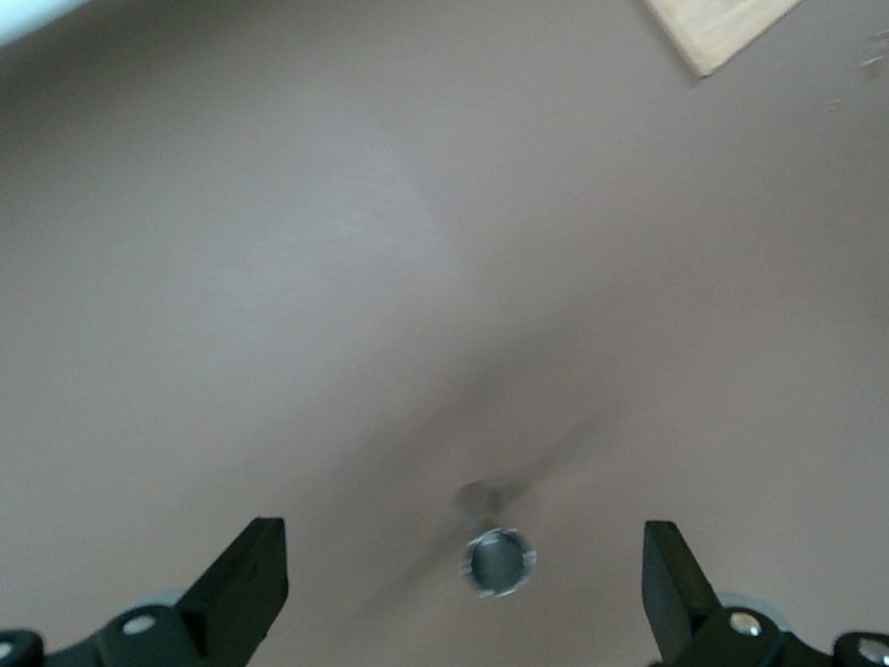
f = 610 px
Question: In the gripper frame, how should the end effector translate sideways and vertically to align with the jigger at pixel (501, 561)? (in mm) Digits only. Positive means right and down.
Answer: (6, 202)

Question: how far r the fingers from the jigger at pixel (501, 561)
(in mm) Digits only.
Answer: 411

